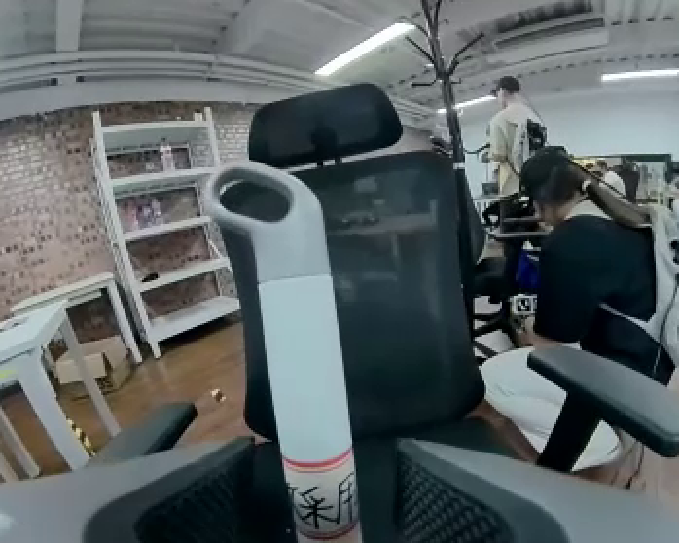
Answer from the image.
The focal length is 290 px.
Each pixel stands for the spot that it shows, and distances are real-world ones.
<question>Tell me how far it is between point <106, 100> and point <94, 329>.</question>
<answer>215.4 centimeters</answer>
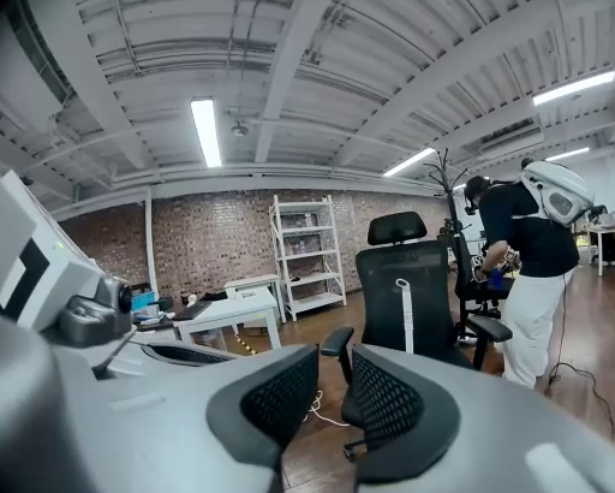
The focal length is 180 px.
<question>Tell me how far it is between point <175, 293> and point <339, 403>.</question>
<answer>299.8 centimeters</answer>
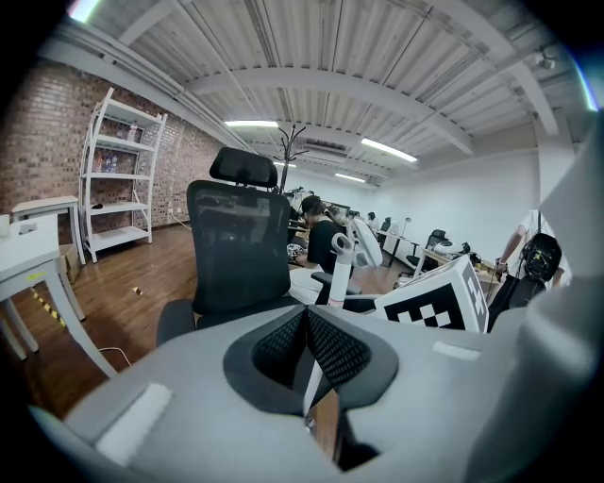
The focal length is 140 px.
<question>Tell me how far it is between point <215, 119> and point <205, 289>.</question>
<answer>383.8 centimeters</answer>
